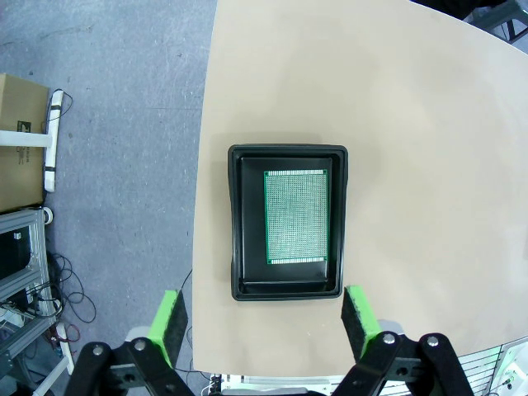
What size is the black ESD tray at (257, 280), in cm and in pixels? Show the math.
True size ~ 18.8 cm
Edge pixels: (287, 144), (287, 299)
Size in the image = 299 - 144 = 155 px
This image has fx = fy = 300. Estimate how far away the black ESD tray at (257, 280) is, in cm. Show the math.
Distance = focal length * true size / size in the image = 300 * 18.8 / 155 = 36.4 cm
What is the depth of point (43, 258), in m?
1.123
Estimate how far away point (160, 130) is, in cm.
119.1
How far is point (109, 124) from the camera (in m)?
1.177
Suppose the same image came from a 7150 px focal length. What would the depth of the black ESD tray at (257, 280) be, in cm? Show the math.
Distance = focal length * true size / size in the image = 7150 * 18.8 / 155 = 867.2 cm
